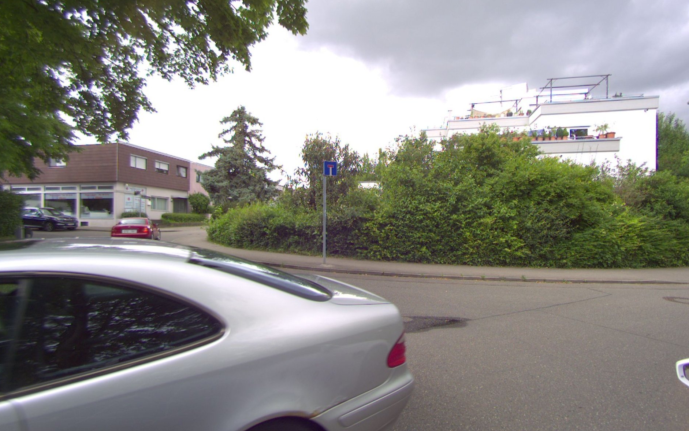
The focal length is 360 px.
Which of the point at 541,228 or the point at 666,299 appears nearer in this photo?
the point at 666,299

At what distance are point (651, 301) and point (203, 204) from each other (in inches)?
1491

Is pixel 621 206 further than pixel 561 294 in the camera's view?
Yes

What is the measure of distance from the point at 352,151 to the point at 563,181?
7446 mm

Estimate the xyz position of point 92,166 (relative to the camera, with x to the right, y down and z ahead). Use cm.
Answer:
(-2173, -407, 3114)

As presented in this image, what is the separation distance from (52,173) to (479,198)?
36.7m

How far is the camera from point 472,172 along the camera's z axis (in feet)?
40.4

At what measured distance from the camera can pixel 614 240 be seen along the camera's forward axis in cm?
1176

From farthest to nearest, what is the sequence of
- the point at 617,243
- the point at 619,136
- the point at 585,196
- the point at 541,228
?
the point at 619,136 > the point at 585,196 > the point at 617,243 > the point at 541,228

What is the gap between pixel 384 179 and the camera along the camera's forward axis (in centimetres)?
1551

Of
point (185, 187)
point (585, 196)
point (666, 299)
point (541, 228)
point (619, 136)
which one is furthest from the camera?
point (185, 187)

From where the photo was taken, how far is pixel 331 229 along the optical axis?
12554mm

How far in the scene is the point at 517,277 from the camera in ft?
29.8

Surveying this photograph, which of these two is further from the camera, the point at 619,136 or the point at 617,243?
the point at 619,136

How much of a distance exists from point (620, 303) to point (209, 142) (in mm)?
22129

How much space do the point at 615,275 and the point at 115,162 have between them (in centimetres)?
3449

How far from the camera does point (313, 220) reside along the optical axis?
12993 mm

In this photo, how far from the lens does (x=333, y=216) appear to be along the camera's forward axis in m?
12.3

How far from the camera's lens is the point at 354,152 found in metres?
14.8

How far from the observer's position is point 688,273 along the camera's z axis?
34.1 feet

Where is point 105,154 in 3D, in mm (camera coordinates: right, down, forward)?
(-20362, -4952, 30800)

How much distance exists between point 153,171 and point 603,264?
35879mm

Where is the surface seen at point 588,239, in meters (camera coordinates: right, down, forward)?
(7.77, 0.75, 11.44)
